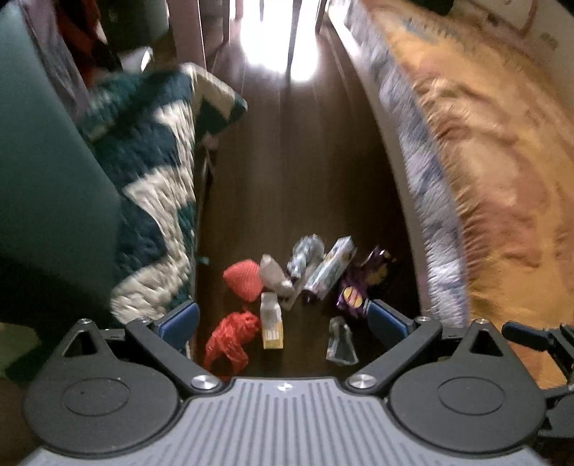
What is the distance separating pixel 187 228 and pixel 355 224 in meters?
0.495

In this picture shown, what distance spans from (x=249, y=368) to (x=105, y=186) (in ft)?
1.701

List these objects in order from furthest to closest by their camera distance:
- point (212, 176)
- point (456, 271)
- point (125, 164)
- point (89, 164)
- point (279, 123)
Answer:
point (279, 123)
point (212, 176)
point (456, 271)
point (125, 164)
point (89, 164)

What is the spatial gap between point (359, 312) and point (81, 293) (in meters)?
0.570

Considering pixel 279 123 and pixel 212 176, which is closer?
pixel 212 176

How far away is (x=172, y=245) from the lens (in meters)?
0.365

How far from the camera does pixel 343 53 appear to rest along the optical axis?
1103mm

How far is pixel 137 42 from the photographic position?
2.077 ft

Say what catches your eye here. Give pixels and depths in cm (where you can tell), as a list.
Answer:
- long printed box [332,272]: 65.2 cm
- clear wrapper [341,341]
- red net bag [229,341]
- small yellow carton [271,321]: 60.6 cm
- purple chip bag [359,287]: 66.3 cm
- white bottle [274,278]: 61.1 cm

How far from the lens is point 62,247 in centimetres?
17.4

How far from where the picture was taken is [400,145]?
565mm

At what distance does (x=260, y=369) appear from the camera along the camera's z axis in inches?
23.57

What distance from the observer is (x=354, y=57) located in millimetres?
777

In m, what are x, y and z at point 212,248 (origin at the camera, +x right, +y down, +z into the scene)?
(-0.186, 0.023, 0.700)

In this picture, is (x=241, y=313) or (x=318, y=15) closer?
(x=241, y=313)

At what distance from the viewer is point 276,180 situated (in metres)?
0.795

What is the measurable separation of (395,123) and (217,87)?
1.408 ft

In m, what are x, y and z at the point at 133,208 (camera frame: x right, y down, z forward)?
(-0.194, -0.041, 0.312)
